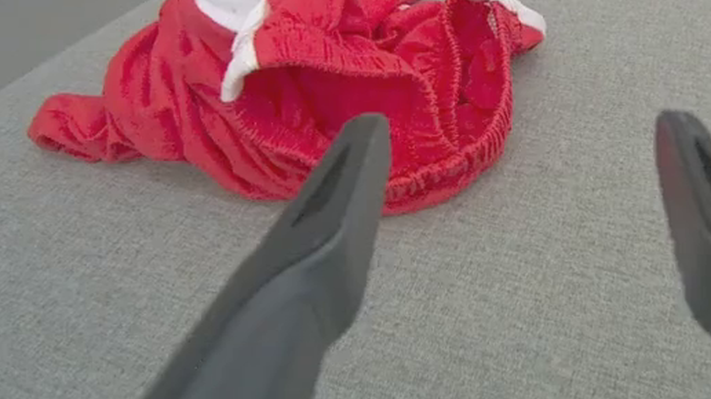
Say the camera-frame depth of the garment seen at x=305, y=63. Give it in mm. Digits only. 237
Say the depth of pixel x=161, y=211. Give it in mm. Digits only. 297
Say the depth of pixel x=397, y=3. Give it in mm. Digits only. 291
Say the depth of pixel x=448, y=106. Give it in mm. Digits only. 268
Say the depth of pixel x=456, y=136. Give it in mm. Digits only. 265
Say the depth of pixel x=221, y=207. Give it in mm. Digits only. 294
